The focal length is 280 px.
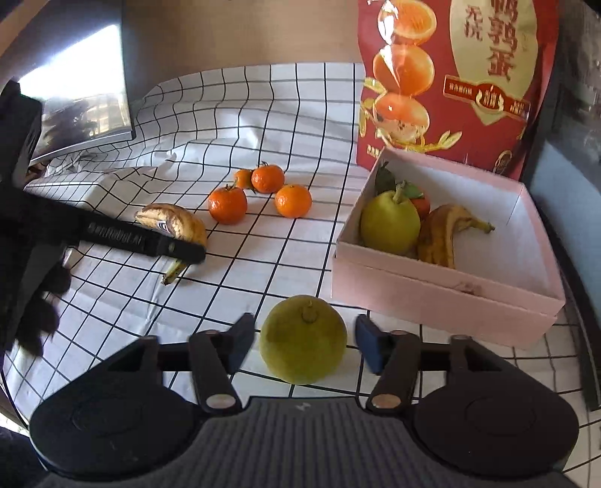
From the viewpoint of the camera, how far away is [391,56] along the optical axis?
0.277 metres

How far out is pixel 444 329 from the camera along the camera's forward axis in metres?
0.215

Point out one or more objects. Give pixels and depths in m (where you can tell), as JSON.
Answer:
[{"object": "pink box", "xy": [443, 296], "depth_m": 0.192}, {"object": "checked cloth", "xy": [263, 124], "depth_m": 0.417}, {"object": "monitor", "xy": [75, 93]}, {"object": "browned banana", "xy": [441, 234], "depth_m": 0.252}, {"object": "tall red snack bag", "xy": [450, 75], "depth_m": 0.250}, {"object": "tangerine", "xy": [419, 202]}]

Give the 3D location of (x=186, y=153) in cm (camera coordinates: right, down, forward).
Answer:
(-20.3, -17.5, 43.8)

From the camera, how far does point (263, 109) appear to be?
0.426 meters

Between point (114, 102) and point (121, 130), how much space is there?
2.15 inches

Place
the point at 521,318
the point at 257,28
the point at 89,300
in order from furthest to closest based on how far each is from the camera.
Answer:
1. the point at 257,28
2. the point at 89,300
3. the point at 521,318

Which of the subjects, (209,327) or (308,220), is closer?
(209,327)

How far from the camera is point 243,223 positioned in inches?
13.31

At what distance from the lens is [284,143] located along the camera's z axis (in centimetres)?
42.1

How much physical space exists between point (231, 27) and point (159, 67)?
0.592 feet

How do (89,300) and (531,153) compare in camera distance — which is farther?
(531,153)

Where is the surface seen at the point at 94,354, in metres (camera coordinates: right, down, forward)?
(-0.205, 0.099, 0.206)

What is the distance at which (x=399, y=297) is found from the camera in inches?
8.35

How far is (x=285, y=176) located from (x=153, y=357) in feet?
1.237

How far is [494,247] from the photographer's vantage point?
279mm

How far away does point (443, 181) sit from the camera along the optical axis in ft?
1.037

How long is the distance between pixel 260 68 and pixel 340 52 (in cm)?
13.9
